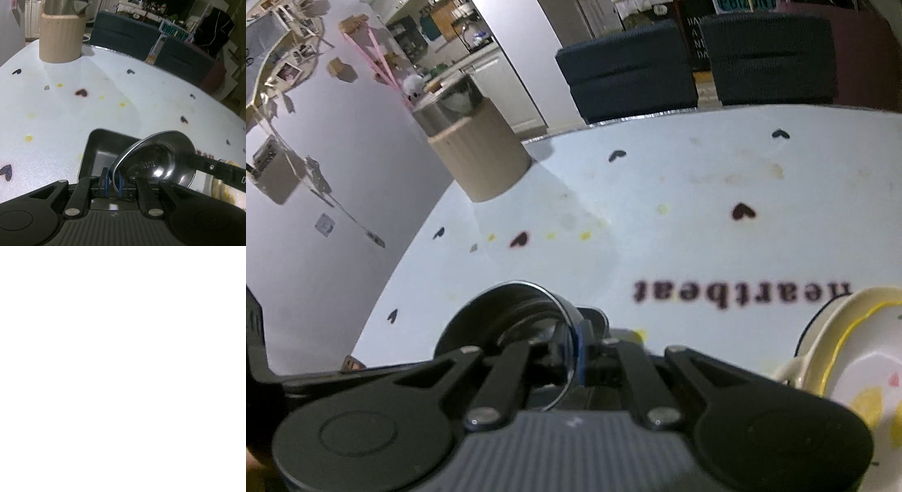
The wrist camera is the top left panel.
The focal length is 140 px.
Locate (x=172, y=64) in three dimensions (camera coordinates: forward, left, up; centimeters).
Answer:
(82.5, -32.6, 39.0)

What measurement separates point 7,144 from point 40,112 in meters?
0.098

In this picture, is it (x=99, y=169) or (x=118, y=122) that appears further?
(x=118, y=122)

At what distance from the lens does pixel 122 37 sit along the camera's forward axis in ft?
2.465

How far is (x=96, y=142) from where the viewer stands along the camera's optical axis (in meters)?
0.242

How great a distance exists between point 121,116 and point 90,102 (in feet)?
0.260

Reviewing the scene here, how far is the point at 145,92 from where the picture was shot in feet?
1.340

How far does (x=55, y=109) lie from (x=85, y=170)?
14.8 cm

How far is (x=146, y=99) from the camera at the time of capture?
38.8 cm

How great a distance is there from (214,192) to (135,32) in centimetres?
85.4

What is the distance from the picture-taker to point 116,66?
0.449m

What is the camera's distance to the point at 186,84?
1.809 feet

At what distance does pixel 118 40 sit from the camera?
2.531ft

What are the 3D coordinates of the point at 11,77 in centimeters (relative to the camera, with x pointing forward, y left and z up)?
(29.6, 31.5, 14.4)

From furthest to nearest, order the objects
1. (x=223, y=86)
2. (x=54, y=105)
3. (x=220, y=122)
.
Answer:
(x=223, y=86), (x=220, y=122), (x=54, y=105)

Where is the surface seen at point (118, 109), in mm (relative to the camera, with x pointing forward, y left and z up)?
(332, 10, 31)

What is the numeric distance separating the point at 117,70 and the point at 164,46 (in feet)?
1.684

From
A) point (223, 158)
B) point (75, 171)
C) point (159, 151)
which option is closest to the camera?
point (159, 151)

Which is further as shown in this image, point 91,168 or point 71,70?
point 71,70

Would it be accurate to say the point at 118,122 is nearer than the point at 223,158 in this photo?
Yes

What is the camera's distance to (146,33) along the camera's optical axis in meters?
0.710

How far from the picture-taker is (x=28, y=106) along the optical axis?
0.860 ft
